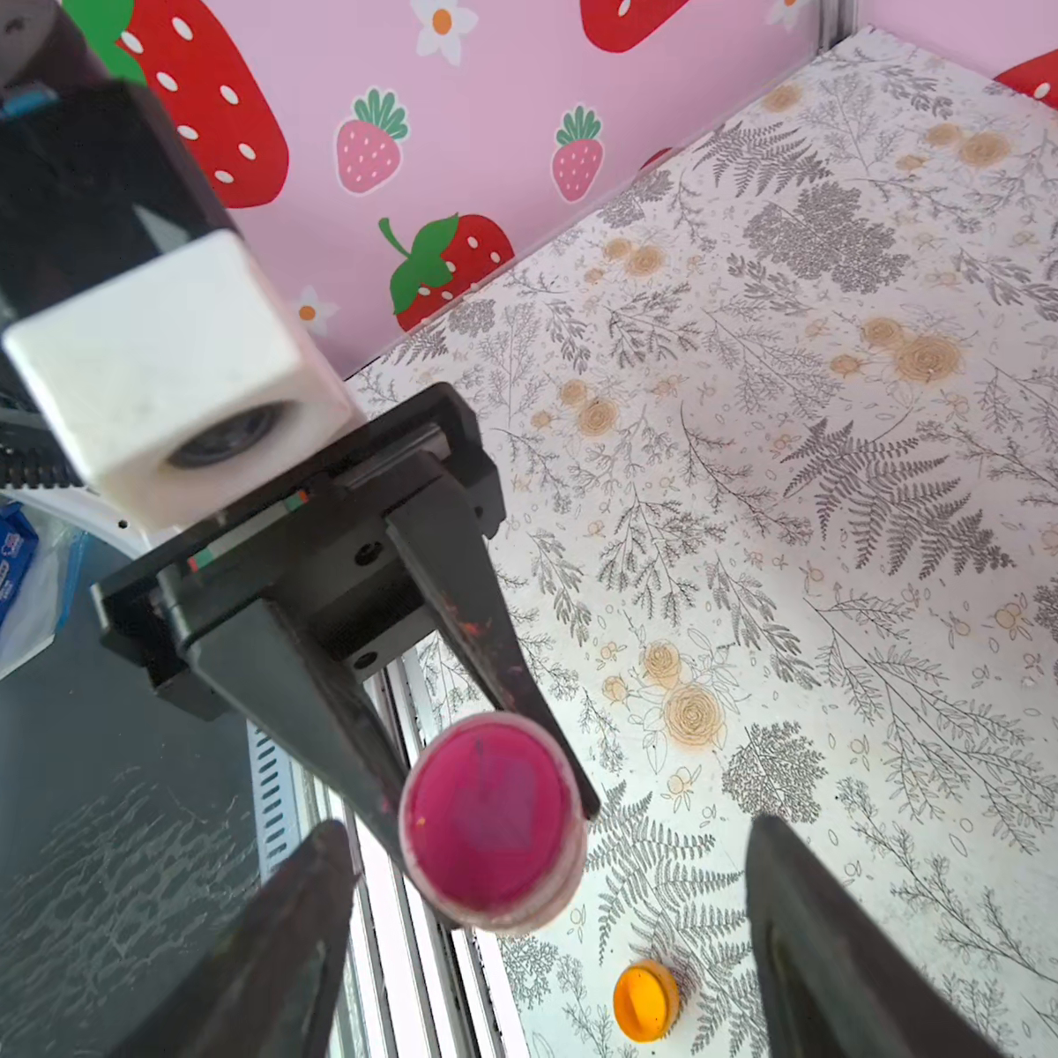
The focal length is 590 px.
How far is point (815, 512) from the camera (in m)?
0.44
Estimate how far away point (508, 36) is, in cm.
58.5
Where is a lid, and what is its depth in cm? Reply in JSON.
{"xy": [486, 802], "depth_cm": 10.3}
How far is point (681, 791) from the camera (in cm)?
39.2
